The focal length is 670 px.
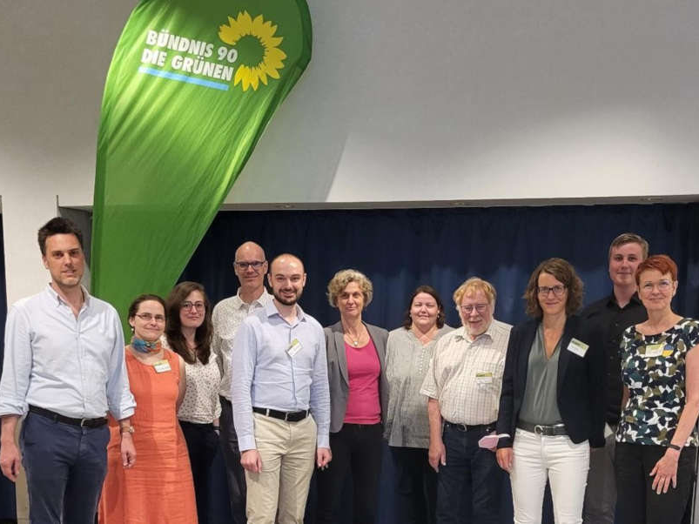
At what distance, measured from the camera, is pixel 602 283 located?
3687 millimetres

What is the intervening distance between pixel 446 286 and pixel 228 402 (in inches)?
56.8

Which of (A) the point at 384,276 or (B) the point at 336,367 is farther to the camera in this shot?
(A) the point at 384,276

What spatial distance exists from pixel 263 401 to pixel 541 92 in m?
2.06

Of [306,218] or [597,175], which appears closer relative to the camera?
[597,175]

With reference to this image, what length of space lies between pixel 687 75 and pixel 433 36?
1249mm

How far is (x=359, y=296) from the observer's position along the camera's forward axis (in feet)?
10.6

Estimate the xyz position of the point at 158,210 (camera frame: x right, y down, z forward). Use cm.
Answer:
(-94, -26, 327)

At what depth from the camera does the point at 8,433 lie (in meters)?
2.30

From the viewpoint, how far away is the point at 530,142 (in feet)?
11.2

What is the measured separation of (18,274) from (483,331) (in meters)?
2.79

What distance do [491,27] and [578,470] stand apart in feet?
7.20

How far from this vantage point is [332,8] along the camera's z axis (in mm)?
3624

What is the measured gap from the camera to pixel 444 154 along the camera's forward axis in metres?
3.52

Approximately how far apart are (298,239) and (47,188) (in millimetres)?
1543

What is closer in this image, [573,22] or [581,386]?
[581,386]

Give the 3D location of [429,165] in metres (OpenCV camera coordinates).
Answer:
(0.42, -0.51, 3.54)

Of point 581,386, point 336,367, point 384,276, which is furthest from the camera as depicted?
point 384,276

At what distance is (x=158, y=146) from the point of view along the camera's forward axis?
10.8 ft

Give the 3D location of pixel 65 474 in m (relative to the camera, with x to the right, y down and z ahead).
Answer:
(-1.05, 0.79, 2.44)

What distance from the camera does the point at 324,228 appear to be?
4.16m

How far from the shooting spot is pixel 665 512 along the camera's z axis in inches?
99.0

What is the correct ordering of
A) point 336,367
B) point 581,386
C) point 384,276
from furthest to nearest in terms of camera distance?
1. point 384,276
2. point 336,367
3. point 581,386
